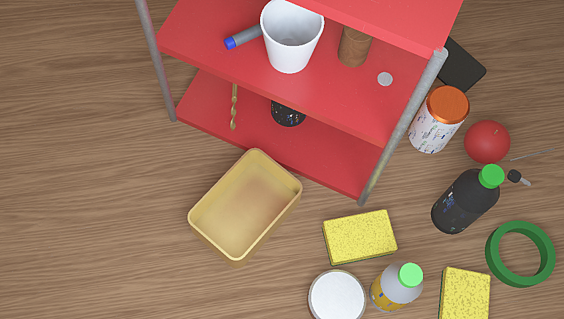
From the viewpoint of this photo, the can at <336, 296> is 86.8 cm away.
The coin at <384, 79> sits 77.9 cm from the camera.
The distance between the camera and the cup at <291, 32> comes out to 78.4 cm.
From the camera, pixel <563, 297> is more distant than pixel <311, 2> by 35.0 cm.
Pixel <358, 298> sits 86.8 cm from the camera.
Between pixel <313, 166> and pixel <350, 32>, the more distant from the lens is pixel <313, 166>.
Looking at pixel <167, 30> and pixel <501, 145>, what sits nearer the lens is pixel <167, 30>.
